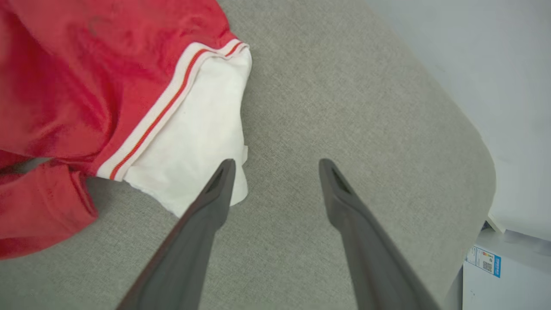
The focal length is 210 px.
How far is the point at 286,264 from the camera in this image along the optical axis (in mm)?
201

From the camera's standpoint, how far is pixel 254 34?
189 mm

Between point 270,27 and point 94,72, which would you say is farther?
point 270,27

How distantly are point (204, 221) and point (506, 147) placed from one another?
0.65m

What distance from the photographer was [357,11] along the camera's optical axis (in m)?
0.23

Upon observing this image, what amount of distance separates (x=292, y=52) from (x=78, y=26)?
16.3 cm

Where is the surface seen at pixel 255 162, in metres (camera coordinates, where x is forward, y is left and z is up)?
(0.188, 0.017, -0.009)

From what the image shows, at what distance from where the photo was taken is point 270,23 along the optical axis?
194 mm

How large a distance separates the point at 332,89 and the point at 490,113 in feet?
1.38

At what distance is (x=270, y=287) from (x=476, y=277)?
3.181ft

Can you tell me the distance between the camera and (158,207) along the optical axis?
0.17 meters

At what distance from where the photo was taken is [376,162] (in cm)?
22.5

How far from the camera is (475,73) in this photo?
0.36 metres

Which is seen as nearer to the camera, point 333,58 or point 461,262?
point 333,58

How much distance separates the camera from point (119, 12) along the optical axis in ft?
0.47

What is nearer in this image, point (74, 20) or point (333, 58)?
point (74, 20)

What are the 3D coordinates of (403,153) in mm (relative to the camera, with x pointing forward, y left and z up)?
(237, -148, -1)
